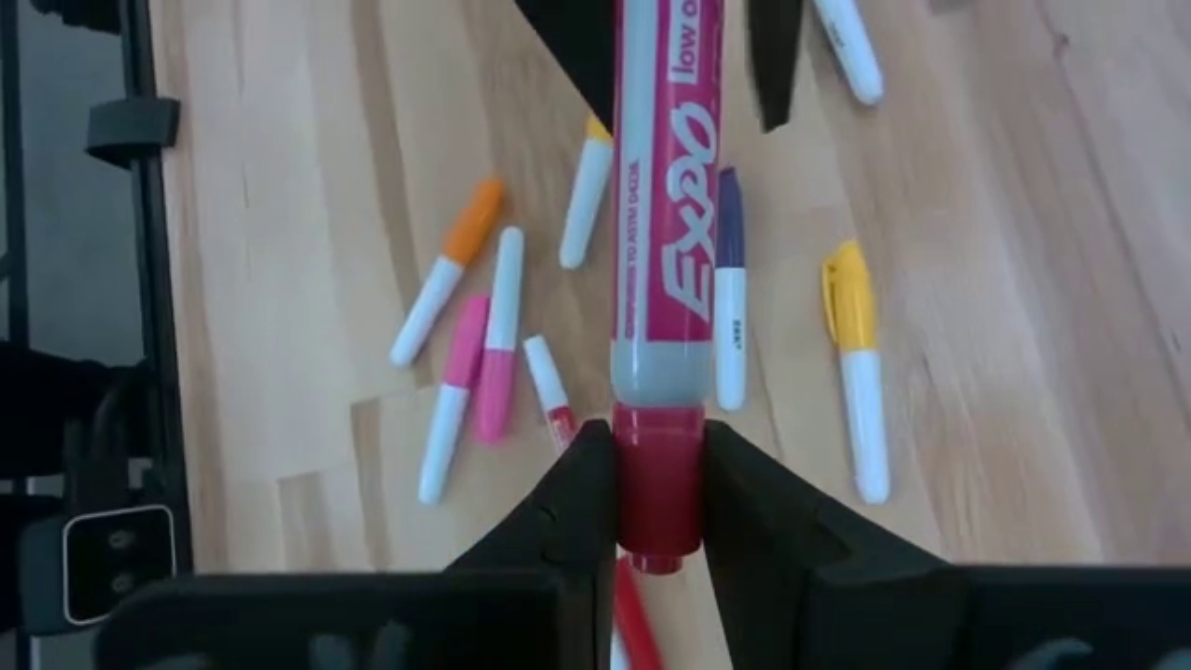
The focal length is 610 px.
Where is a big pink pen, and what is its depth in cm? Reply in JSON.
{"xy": [663, 166], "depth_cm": 9.2}
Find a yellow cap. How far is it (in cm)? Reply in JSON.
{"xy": [849, 306], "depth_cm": 20.7}
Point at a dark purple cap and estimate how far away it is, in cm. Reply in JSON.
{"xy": [730, 239], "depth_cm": 22.1}
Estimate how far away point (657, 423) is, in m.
0.09
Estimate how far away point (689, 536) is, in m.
0.10
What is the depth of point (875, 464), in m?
0.20
